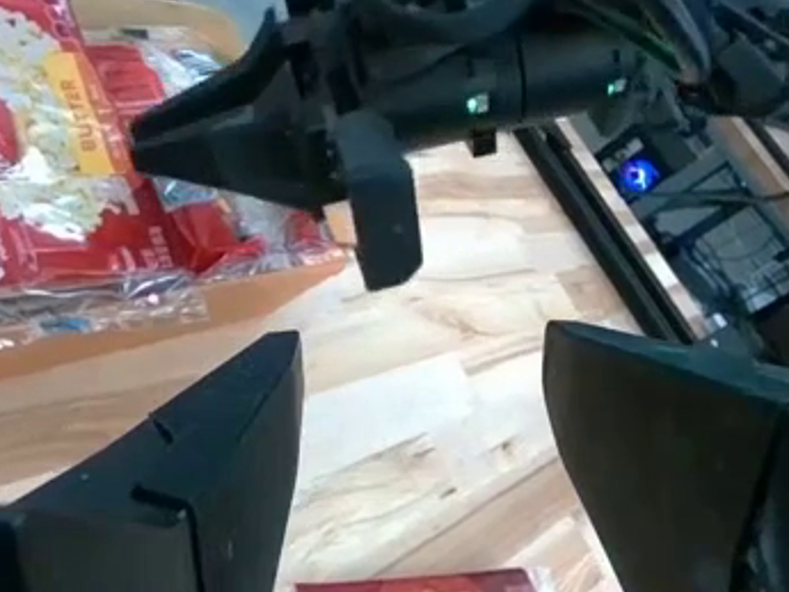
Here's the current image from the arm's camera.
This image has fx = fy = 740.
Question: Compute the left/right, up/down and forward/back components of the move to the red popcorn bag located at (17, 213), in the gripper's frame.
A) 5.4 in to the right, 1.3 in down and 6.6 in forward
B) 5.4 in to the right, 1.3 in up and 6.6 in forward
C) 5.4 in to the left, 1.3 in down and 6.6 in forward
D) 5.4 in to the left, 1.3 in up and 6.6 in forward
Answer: C

